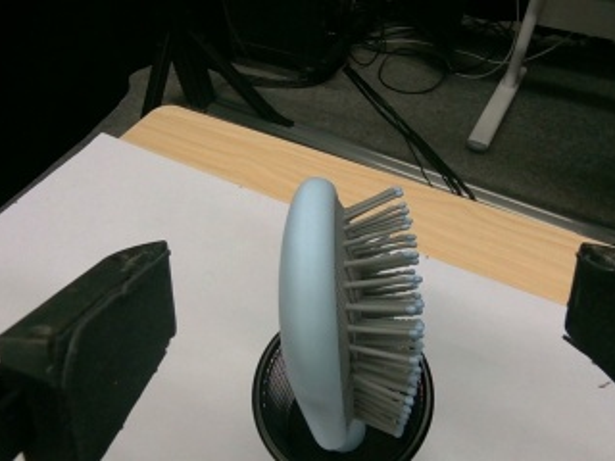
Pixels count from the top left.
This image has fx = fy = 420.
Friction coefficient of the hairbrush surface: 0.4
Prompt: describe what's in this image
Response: A light blue hairbrush stands in a black mesh cup on a white-covered wooden table, between the open dark jaws of a gripper, with cables and a table leg on the floor behind.

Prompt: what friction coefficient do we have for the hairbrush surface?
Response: 0.4

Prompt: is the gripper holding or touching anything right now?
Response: No, the jaws are open and not touching anything.

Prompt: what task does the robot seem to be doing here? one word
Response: Grasping

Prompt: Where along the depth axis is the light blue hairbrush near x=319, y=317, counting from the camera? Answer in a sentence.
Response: Looking through the camera, the light blue hairbrush near x=319, y=317 is about 0.3 ft away.

